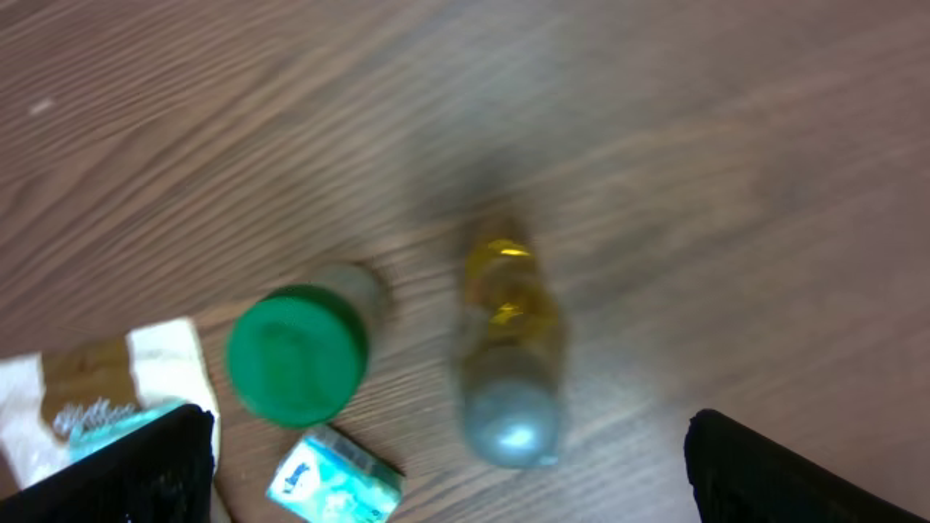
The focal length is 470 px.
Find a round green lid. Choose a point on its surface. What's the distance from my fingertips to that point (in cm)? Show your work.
Where the fingertips would meet: at (460, 432), depth ≈ 9.5 cm
Round green lid: at (295, 349), depth ≈ 21.8 cm
Ahead = object depth − fingertip depth = 21.8 − 9.5 = 12.3 cm
Right of the fingertips ≈ -7.6 cm
Down from the fingertips ≈ 0.7 cm
Total distance = √(ahead² + right² + down²) = √(12.3² + (-7.6)² + 0.7²) = 14.5 cm
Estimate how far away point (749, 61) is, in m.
0.261
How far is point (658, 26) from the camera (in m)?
0.260
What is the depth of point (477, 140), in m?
0.278
